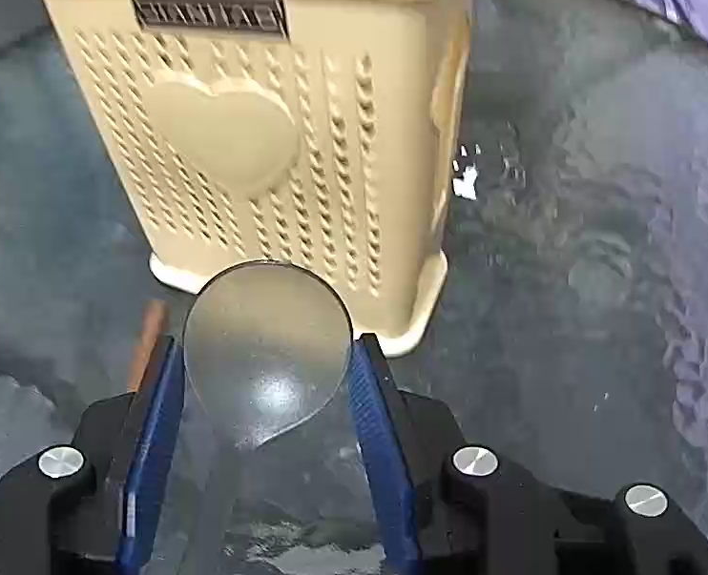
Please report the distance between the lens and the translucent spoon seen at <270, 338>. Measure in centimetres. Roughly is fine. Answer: 13 centimetres
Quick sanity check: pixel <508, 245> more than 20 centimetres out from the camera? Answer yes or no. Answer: yes
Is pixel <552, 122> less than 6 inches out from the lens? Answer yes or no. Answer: no
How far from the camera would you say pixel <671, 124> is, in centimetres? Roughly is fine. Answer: 35 centimetres
